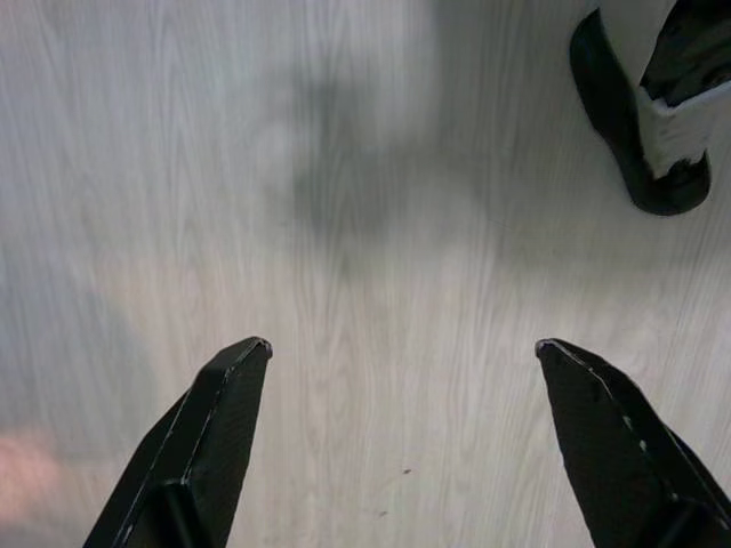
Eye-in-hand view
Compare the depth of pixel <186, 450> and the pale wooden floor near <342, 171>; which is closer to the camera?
pixel <186, 450>
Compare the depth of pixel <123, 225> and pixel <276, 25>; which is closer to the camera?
pixel <276, 25>
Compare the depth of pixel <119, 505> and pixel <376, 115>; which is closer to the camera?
pixel <119, 505>
